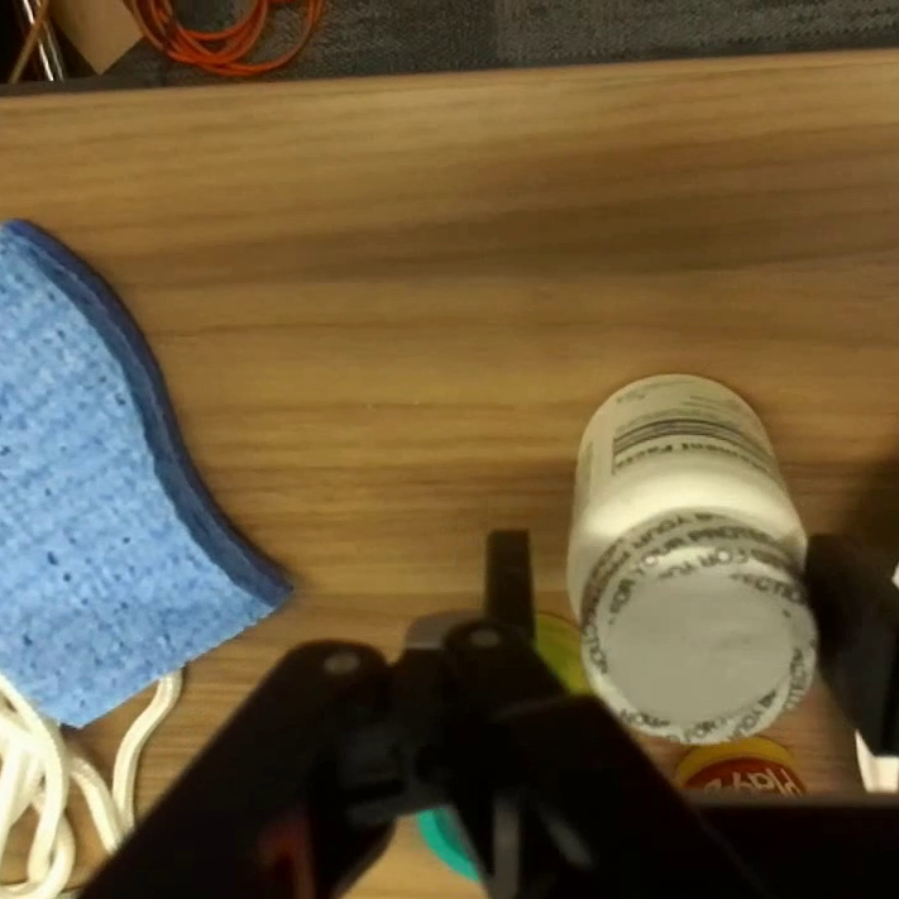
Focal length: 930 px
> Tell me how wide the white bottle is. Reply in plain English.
4.2 cm or so.
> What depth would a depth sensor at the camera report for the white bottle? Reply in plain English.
The camera is 15.0 cm from the white bottle.
